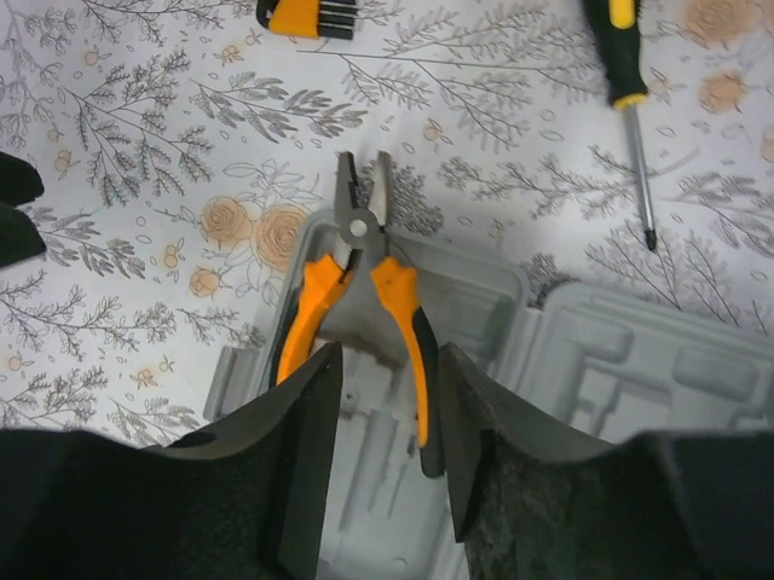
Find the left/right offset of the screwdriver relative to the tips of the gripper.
right: 10.5 centimetres
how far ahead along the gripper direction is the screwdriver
around 16.4 centimetres
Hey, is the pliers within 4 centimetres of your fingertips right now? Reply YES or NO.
NO
